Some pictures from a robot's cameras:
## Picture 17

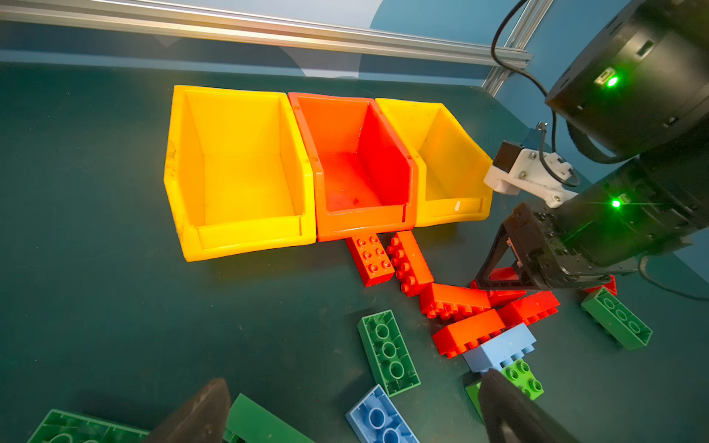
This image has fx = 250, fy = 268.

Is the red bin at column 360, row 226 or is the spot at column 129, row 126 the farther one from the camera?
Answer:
spot at column 129, row 126
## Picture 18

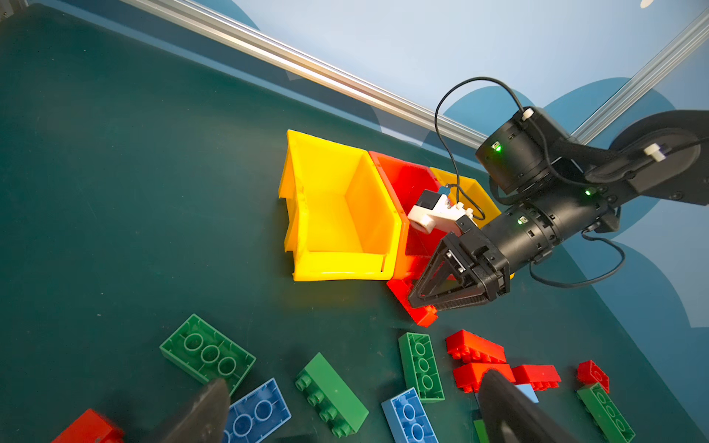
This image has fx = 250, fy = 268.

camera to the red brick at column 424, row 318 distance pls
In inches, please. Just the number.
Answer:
10.9
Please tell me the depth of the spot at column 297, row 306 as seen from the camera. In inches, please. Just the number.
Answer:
10.5
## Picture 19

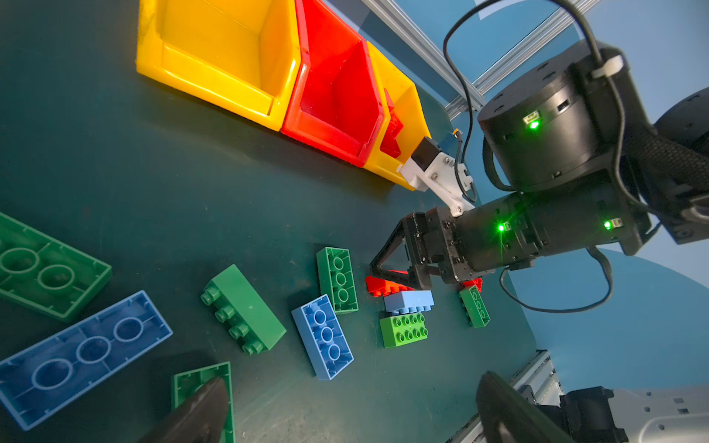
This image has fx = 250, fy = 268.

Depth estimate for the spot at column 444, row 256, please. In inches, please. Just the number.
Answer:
8.5
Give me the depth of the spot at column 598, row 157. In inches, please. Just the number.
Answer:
5.4
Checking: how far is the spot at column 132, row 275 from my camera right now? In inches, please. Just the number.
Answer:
6.6
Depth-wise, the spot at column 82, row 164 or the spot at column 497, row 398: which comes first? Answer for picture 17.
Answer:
spot at column 497, row 398
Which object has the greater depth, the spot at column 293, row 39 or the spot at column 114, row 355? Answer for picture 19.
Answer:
spot at column 293, row 39
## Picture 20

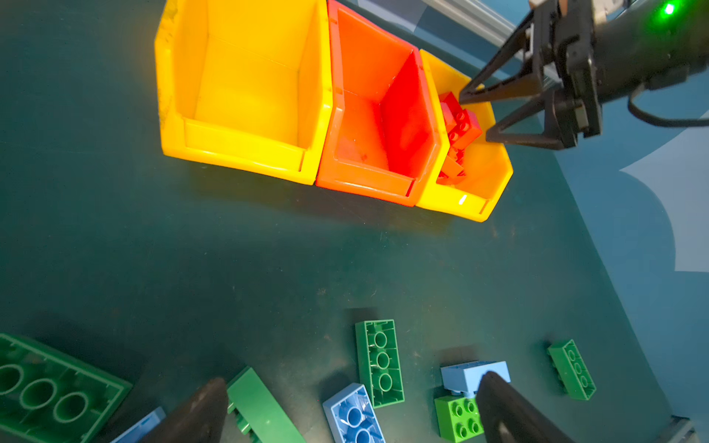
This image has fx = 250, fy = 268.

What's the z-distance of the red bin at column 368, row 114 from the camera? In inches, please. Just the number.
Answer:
13.3
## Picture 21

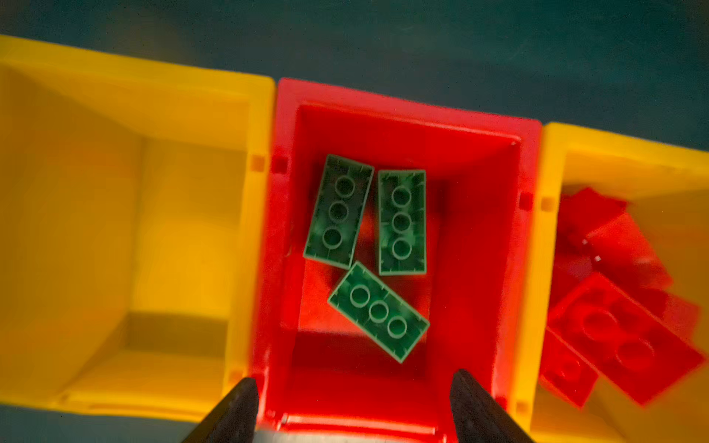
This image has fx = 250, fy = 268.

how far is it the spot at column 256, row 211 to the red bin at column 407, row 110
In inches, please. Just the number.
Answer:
3.0
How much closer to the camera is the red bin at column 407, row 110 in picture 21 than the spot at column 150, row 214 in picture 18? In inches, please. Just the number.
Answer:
6.0
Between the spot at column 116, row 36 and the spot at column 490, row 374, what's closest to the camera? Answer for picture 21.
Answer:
spot at column 490, row 374
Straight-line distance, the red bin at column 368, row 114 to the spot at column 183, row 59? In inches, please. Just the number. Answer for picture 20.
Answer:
8.5
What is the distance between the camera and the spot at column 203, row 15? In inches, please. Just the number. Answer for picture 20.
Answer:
9.3
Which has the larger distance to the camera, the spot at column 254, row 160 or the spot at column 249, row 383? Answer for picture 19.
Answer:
spot at column 254, row 160
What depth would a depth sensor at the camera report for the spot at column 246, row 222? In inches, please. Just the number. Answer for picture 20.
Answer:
8.8
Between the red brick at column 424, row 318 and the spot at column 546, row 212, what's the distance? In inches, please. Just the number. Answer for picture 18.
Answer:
6.0
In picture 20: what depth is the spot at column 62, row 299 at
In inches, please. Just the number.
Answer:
6.2
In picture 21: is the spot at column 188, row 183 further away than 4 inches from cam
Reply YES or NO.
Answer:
YES
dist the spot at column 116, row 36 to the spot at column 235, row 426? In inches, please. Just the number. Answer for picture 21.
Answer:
9.7
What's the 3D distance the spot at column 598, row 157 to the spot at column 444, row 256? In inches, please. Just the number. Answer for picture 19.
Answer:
4.4
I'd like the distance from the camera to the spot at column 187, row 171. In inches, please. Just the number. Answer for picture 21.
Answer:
6.9
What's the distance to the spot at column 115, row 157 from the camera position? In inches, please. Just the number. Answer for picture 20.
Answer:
7.7
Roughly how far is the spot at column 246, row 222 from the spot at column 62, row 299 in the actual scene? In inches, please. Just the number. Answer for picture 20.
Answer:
4.8
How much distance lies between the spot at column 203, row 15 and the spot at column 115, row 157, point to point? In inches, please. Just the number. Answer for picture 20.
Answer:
6.0
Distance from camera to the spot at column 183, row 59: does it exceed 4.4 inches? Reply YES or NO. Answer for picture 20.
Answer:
YES
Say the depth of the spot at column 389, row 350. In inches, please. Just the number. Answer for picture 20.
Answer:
8.9
